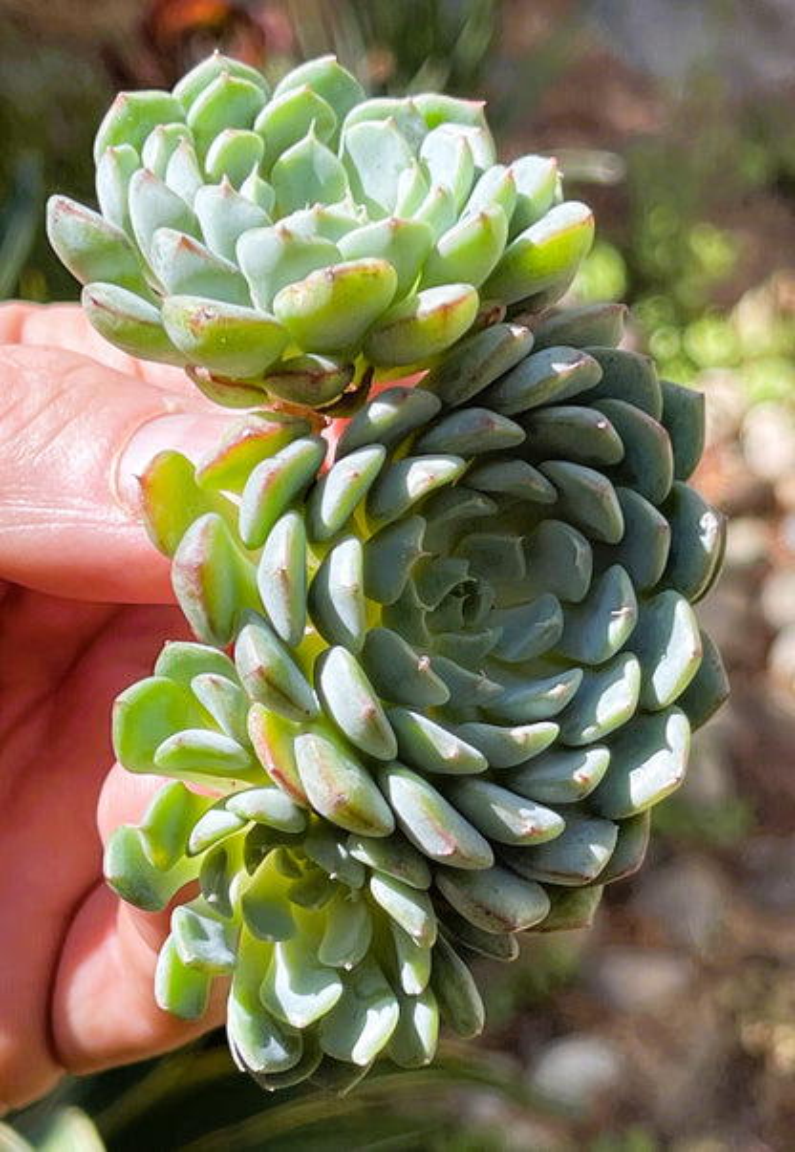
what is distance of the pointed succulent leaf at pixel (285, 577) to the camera 0.190 m, roughly.
